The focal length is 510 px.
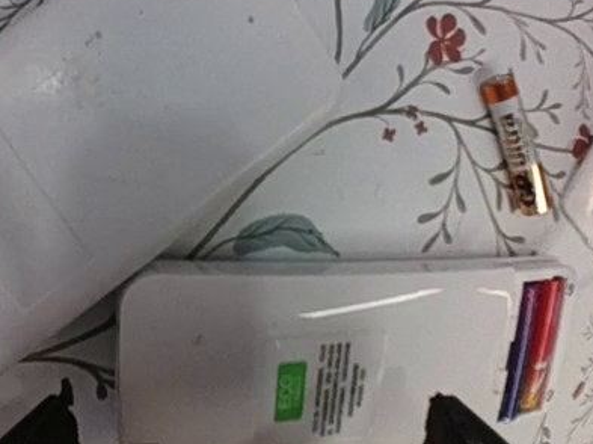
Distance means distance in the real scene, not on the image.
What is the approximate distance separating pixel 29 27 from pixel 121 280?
5.1 centimetres

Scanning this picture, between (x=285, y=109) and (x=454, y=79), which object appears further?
(x=454, y=79)

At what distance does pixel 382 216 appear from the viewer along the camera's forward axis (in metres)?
0.134

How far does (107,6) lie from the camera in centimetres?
8.6

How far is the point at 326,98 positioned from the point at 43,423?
84 mm

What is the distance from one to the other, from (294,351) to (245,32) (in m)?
0.068

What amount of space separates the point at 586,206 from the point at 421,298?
84 millimetres

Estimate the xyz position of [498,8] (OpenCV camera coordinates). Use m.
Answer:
(0.064, -0.064, 0.142)

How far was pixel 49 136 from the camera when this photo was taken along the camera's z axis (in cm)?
8.5

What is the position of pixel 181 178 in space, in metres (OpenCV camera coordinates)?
(-0.022, -0.008, 0.096)

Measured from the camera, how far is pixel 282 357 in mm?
109

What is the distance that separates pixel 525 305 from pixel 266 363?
80 mm

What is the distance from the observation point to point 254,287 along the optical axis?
0.105m

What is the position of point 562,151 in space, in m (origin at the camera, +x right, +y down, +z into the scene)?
(0.091, -0.022, 0.159)

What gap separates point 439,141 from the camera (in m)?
0.138

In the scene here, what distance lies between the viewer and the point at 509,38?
14.5 cm

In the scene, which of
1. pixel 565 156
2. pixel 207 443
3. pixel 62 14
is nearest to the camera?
pixel 62 14

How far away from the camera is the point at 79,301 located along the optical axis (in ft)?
0.303

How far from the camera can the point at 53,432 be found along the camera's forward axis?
3.25 inches

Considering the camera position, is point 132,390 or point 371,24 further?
point 371,24

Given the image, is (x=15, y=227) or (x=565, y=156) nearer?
(x=15, y=227)

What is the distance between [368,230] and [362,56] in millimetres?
45

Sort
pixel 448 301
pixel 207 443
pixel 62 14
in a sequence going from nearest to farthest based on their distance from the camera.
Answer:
pixel 62 14, pixel 207 443, pixel 448 301
